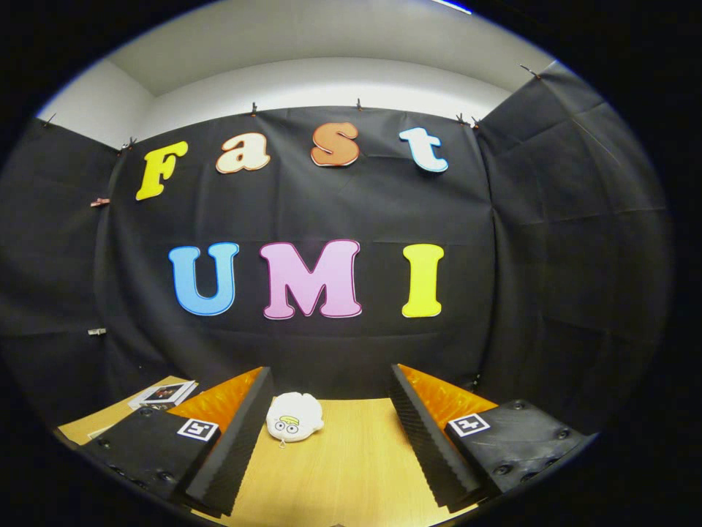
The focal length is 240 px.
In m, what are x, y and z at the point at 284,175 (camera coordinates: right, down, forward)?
(-0.258, -0.409, 0.878)

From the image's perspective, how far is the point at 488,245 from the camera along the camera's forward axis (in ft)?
3.181

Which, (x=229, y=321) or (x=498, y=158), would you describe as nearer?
(x=229, y=321)

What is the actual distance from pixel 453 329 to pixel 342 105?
1.328 metres

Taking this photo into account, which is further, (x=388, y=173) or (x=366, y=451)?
(x=388, y=173)

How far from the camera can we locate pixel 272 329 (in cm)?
84.0

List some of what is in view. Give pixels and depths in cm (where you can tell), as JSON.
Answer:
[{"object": "white plush shoe", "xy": [294, 417], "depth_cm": 48.2}, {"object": "wooden table", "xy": [355, 468]}]

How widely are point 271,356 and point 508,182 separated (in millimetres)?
1344

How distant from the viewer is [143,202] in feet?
2.608

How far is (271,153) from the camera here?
0.883 m

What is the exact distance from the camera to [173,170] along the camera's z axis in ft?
2.715

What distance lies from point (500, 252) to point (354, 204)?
69.6cm

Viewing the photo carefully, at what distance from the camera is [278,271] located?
85.5cm

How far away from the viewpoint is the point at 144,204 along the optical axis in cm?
79.5

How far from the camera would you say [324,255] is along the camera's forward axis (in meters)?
0.879

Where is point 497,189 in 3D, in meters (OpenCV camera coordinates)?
(0.714, -0.410, 0.953)

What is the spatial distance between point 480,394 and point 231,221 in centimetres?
144.4

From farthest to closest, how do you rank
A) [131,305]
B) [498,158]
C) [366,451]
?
[498,158] → [131,305] → [366,451]
